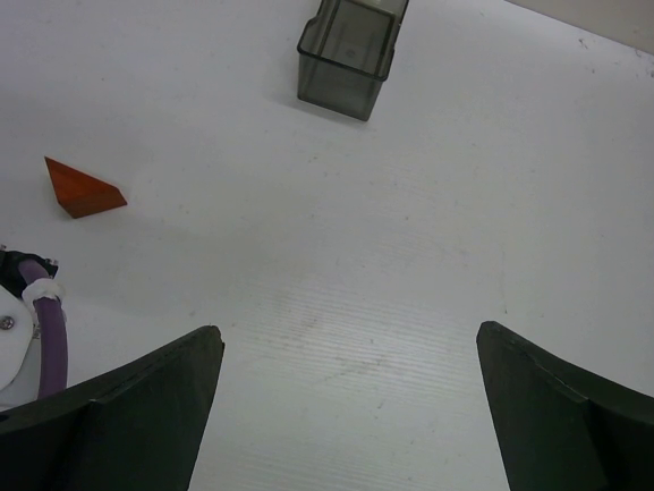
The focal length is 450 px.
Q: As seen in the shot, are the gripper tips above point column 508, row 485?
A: Yes.
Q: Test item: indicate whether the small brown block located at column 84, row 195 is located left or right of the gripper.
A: Left, that's it.
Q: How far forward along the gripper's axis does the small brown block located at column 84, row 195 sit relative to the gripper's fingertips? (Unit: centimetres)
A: Looks like 17.8 centimetres.
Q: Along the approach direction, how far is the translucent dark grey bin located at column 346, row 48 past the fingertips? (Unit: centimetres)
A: Around 37.6 centimetres forward.
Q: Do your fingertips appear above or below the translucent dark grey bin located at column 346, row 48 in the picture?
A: In the picture, the fingertips are below the translucent dark grey bin located at column 346, row 48.
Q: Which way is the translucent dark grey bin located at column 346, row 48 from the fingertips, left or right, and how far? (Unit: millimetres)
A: That's 12 millimetres to the left.
